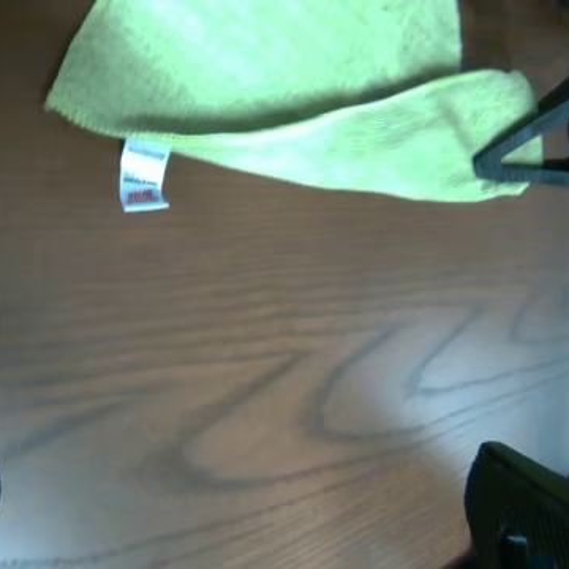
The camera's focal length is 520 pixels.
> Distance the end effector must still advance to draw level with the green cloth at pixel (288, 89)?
23.5 centimeters along the approach axis.
